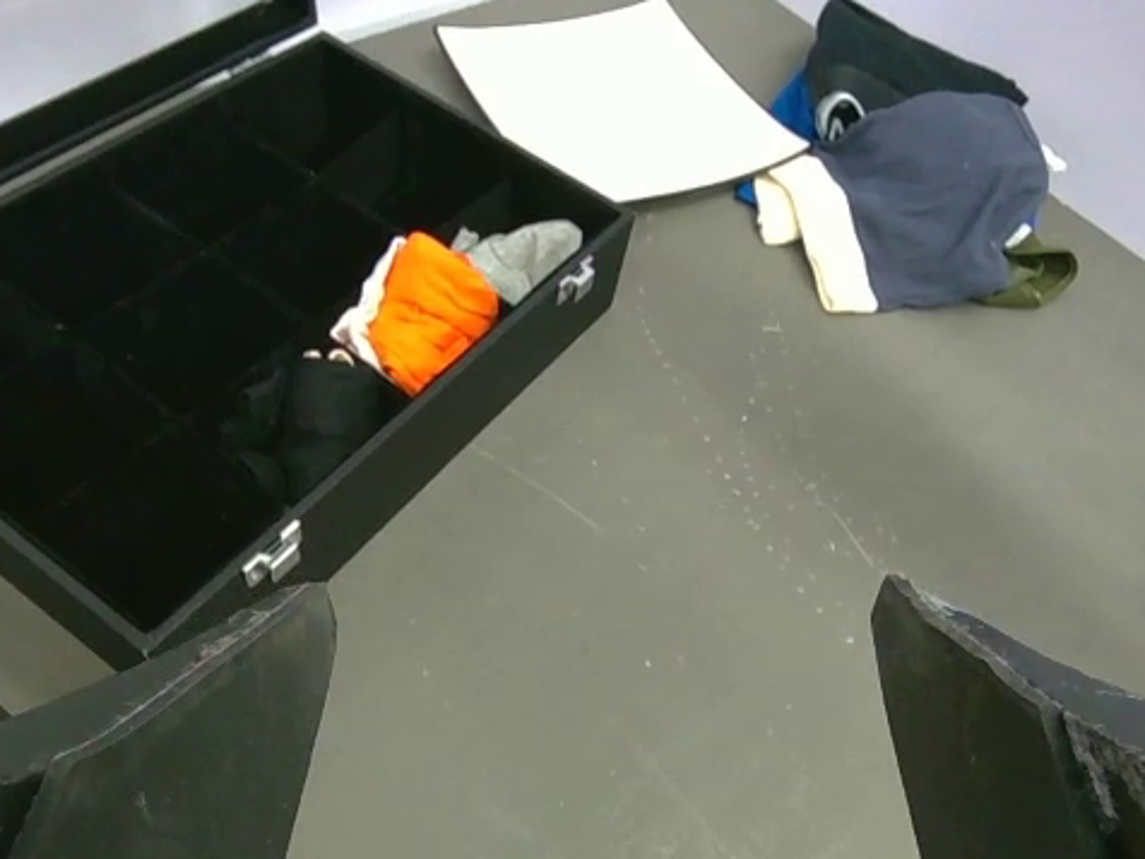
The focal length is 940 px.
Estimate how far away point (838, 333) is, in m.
0.62
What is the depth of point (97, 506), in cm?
41.4
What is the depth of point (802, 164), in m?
0.67
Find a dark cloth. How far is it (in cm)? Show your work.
Location: (941, 172)
Edges: (908, 99), (986, 294)
Apparent size = √((986 − 908)² + (294 − 99)²) = 210 px
Real size ≈ 15.2 cm
Depth = focal length × real size ÷ apparent size = 940 × 15.2 ÷ 210 = 68.0 cm
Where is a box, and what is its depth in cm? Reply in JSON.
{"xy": [54, 301], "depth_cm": 48.1}
